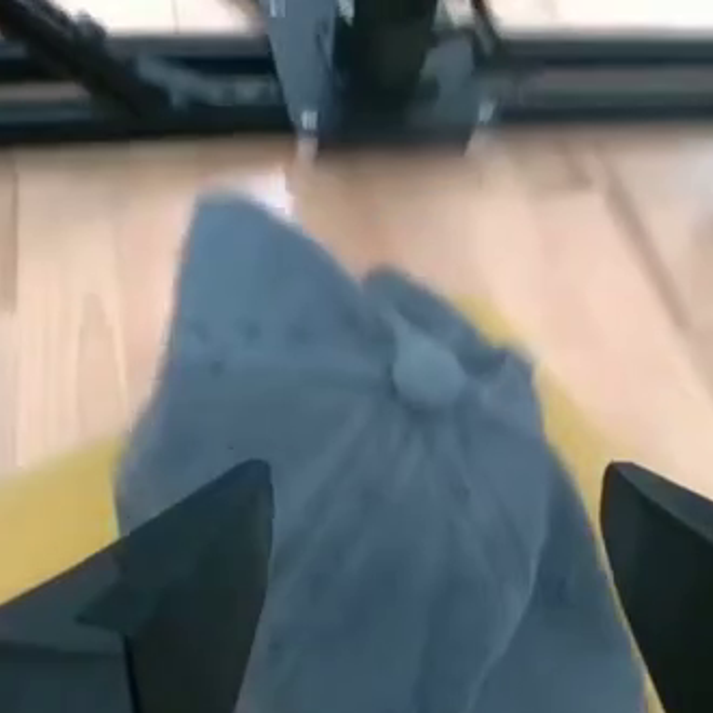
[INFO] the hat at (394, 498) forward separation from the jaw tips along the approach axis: 1.4 inches
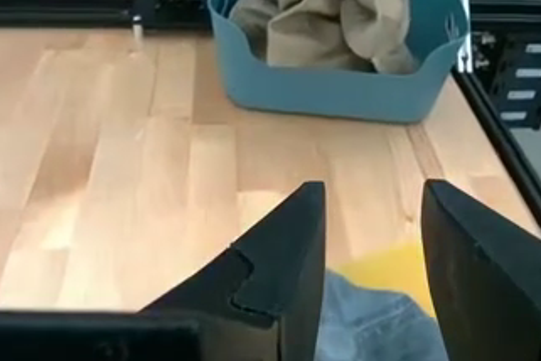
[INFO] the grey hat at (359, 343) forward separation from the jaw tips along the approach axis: 2.6 inches
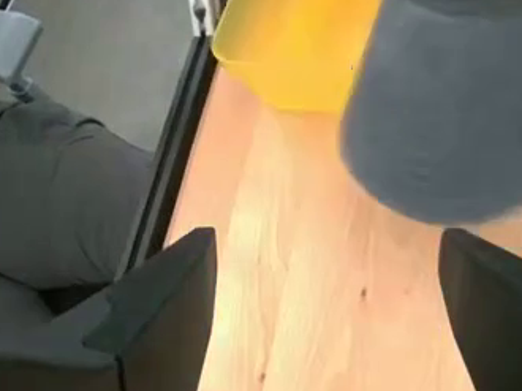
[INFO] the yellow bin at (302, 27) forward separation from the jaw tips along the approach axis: 12.4 inches
